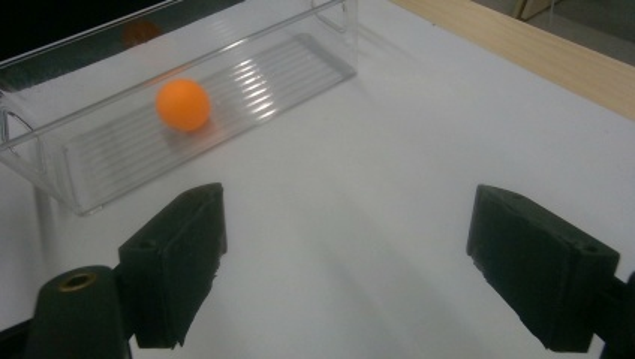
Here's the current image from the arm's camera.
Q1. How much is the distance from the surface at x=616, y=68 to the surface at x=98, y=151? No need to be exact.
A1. Close to 46 cm.

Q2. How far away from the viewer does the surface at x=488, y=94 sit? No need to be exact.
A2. 26 cm from the camera.

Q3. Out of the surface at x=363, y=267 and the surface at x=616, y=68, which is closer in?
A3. The nearer one is the surface at x=363, y=267.

